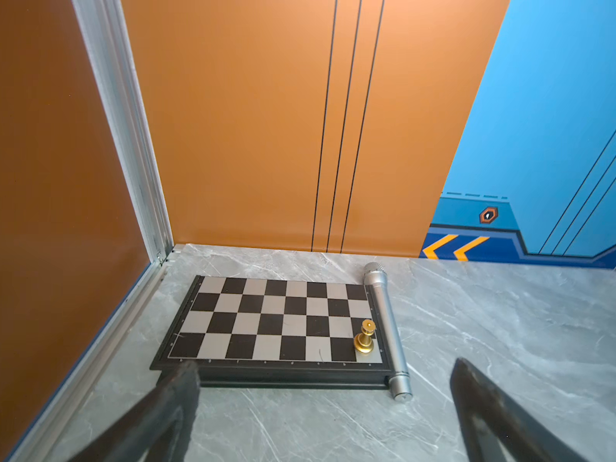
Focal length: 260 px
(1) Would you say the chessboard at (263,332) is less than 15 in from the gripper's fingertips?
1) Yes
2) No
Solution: 1
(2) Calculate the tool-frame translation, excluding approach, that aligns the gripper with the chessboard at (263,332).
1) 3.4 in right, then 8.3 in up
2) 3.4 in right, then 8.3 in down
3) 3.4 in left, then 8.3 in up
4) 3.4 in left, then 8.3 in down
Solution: 4
